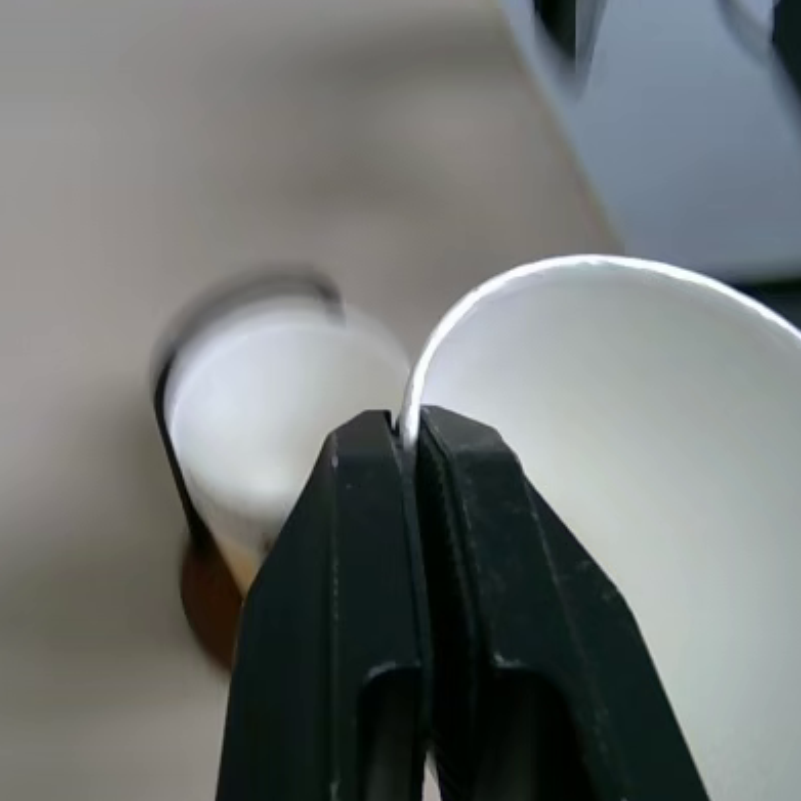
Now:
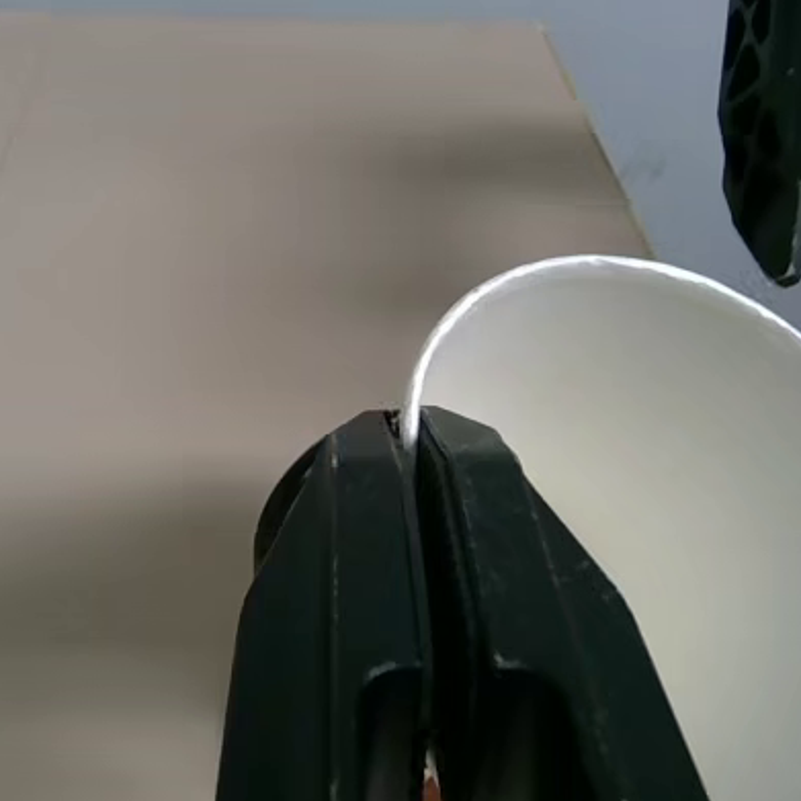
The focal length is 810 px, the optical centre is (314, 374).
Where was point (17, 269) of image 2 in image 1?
out of view
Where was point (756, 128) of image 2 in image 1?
moved
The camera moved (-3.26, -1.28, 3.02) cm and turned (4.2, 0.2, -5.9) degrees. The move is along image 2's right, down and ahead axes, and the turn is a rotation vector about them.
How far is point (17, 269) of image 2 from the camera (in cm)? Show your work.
In image 1: out of view, so can't triangulate
Depth by eye ≈ 43.4 cm
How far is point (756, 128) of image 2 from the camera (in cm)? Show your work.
In image 1: it moved, so can't triangulate
Depth by eye ≈ 16.0 cm
